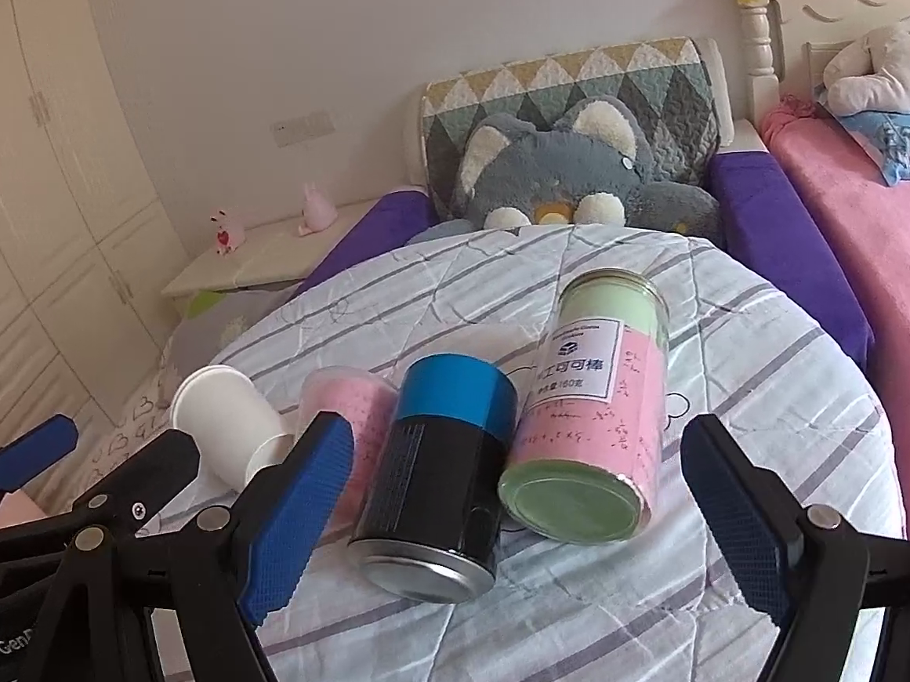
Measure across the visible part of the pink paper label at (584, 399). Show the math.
Real size ≈ 6.0 cm
Edge pixels: (534, 384), (663, 424)
Size in pixels = √((663 − 534)² + (424 − 384)²) = 135 px
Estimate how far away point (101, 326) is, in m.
1.376
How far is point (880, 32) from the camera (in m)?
0.723
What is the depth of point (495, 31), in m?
1.089
